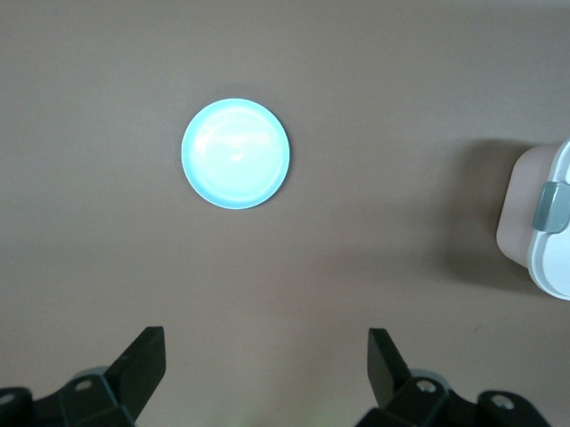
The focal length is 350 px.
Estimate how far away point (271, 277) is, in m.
0.63
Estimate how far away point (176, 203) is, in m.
0.62
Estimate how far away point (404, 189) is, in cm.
59.9
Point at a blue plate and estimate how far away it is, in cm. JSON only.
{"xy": [234, 141], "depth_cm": 59.2}
